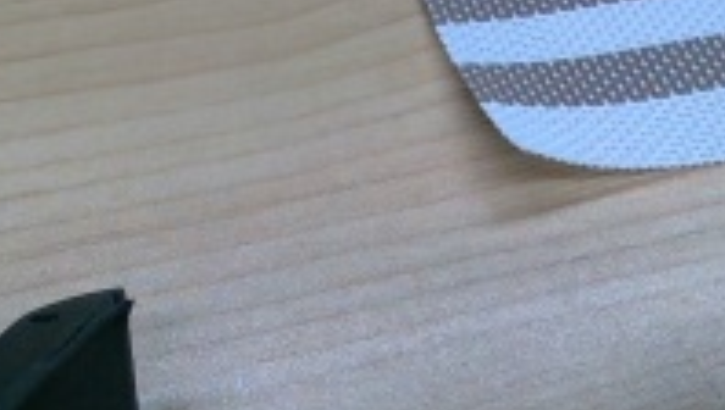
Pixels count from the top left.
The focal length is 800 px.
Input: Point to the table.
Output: (140, 129)
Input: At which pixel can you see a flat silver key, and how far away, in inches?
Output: I can't see the flat silver key here.
